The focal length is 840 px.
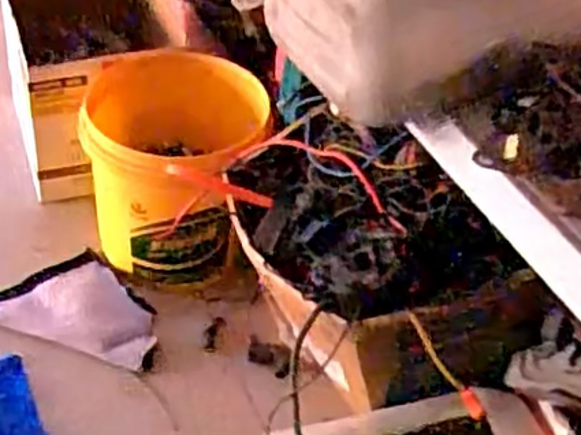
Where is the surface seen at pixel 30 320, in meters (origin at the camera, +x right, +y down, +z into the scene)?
(-0.352, 0.141, 1.111)

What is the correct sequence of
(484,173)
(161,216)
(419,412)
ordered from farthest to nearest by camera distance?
1. (161,216)
2. (419,412)
3. (484,173)

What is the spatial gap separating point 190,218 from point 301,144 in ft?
0.619

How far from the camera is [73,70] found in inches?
45.31

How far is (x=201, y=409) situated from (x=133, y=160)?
1.057 feet

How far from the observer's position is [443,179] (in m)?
0.913

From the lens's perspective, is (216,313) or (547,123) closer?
(547,123)

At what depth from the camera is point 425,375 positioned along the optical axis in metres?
0.948

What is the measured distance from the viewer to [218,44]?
135.7cm

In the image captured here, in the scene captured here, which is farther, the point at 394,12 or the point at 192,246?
the point at 192,246

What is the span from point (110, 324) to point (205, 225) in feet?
0.636

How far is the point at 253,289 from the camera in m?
1.192

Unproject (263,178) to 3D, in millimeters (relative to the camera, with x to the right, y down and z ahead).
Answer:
(-35, -48, 1029)

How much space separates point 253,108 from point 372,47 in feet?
1.210

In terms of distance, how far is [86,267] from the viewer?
1.194m

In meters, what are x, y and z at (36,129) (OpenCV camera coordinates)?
(-0.382, -0.132, 1.222)

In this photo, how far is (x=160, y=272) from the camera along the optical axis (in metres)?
1.185

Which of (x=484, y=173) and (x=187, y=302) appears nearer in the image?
(x=484, y=173)

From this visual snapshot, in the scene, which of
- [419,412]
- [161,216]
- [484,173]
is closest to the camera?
[484,173]

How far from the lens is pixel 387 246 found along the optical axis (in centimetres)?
88.7

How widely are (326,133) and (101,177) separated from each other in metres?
0.309

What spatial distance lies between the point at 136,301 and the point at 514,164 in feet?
1.998

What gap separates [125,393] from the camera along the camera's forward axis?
1.071 meters
